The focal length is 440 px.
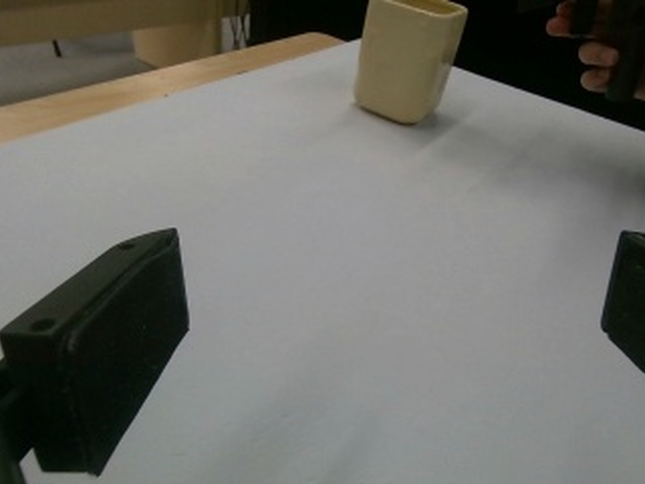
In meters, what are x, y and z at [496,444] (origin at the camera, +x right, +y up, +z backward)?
(0.084, -0.097, -0.204)

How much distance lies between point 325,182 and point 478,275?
141 millimetres

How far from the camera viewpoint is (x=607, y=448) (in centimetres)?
20.8

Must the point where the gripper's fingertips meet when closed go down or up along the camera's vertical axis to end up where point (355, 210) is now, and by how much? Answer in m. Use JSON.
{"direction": "up", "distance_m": 0.026}

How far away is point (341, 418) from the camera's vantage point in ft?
0.676

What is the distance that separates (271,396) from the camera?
211 millimetres

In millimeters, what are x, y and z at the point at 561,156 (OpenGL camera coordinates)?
(254, 91, -449)

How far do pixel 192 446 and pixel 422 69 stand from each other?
37.1 cm

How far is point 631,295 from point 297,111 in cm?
40.0

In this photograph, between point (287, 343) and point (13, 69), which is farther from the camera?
point (13, 69)

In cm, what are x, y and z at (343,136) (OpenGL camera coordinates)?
(2.1, 10.2, -42.1)

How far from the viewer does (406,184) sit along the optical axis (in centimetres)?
37.0

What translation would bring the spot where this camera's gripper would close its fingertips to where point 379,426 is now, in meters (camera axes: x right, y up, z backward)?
(0.011, -0.085, -0.094)

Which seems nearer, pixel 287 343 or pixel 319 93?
pixel 287 343

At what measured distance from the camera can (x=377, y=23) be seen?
410 millimetres

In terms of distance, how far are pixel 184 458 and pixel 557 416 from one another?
18.2cm

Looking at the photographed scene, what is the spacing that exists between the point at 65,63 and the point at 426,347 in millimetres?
2370

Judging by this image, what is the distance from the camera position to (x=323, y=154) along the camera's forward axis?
39.1 cm

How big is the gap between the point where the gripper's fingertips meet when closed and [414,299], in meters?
0.168

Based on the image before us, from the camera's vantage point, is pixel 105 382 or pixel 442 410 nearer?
pixel 105 382

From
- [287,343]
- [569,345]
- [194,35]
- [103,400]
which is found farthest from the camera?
[194,35]

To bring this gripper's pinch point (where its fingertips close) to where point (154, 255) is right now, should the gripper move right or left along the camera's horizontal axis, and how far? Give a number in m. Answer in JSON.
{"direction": "left", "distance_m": 0.047}

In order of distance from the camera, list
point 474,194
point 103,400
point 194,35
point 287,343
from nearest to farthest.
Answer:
point 103,400 → point 287,343 → point 474,194 → point 194,35

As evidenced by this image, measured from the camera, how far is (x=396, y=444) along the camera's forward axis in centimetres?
19.9

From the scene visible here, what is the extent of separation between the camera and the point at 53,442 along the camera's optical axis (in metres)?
0.063

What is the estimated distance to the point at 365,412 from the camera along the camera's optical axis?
0.210m

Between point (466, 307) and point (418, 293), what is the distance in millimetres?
31
